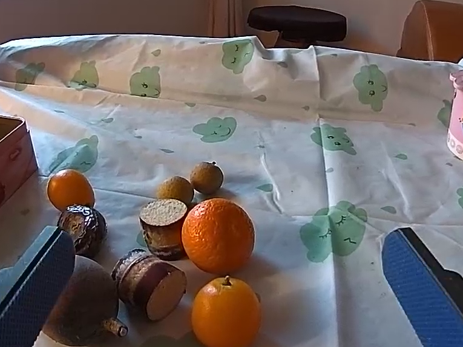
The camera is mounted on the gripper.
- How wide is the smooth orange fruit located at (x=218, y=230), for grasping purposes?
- The smooth orange fruit located at (x=218, y=230): about 0.043 m.
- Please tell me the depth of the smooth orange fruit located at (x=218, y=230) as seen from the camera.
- I'd say 0.206 m.
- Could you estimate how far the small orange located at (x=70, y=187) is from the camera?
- Looks like 0.254 m.
